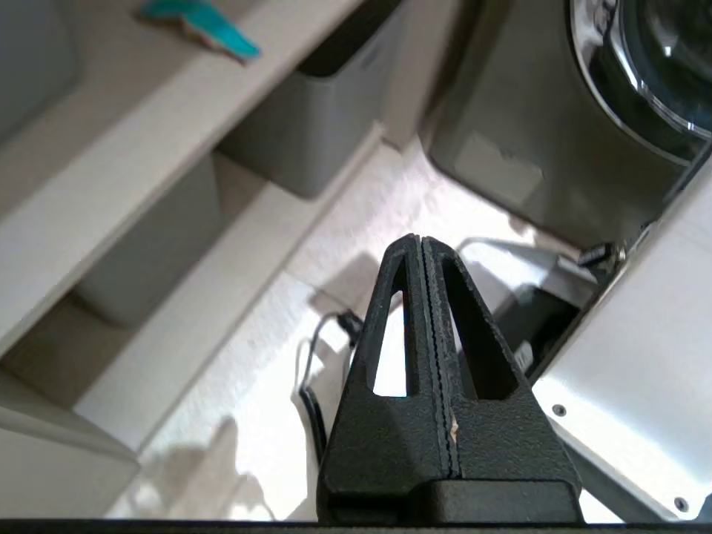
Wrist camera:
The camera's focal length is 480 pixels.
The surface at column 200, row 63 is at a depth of 18.2 in.
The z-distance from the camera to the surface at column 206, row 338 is 29.6 in.
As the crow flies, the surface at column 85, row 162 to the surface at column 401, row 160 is 27.5 in.
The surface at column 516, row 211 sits 37.3 in from the camera.
